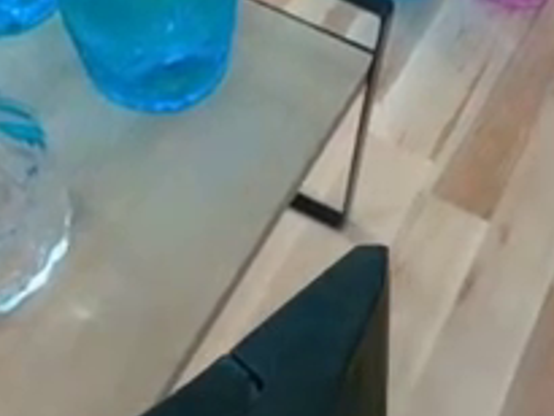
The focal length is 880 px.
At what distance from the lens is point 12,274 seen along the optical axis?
0.955 ft

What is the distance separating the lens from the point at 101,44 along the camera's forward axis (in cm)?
31.2

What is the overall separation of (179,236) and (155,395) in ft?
0.18

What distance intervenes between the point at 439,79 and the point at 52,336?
1.060 feet

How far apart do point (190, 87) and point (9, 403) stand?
4.91 inches

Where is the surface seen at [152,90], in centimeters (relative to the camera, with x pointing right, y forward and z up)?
(-4.4, 33.1, 4.4)

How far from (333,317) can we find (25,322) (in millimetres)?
235

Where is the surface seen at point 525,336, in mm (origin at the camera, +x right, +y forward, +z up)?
(132, 458, -68)

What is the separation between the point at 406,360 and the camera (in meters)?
0.45

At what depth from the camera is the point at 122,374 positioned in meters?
0.29

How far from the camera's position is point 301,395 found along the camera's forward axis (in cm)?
6.9

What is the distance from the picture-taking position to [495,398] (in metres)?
0.44

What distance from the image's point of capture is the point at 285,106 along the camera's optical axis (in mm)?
348

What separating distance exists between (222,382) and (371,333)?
0.02 meters

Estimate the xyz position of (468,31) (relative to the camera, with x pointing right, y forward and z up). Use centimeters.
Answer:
(12.7, 56.4, 11.7)

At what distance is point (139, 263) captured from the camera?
1.026 ft

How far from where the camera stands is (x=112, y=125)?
0.34 metres
